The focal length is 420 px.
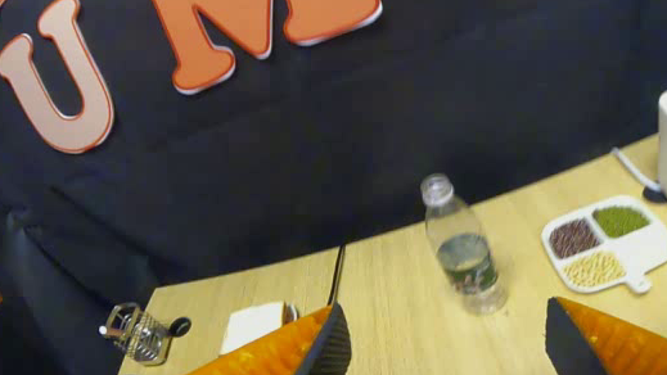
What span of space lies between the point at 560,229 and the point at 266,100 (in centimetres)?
48.0

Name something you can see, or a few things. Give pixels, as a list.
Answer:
- green label band (468,258)

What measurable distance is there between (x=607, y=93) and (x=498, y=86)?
20.5cm

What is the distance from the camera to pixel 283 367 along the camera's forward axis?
4.21 inches

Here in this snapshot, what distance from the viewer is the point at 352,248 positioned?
727mm

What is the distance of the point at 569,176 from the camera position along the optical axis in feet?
2.016

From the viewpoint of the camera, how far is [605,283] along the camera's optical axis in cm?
41.2

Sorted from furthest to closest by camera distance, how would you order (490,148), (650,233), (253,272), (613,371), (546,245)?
1. (253,272)
2. (490,148)
3. (546,245)
4. (650,233)
5. (613,371)

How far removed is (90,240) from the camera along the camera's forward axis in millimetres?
859

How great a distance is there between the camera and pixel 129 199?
75.3 cm

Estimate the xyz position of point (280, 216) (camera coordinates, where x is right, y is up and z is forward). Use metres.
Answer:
(-0.096, -0.060, 0.745)

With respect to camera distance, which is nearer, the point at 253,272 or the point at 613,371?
the point at 613,371

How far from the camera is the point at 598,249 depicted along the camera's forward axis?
455 mm

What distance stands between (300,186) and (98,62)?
0.422 m

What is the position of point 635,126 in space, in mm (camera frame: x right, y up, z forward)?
(540, 112, 596)

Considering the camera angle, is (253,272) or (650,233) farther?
(253,272)

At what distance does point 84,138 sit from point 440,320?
679 mm

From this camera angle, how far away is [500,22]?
0.507 m
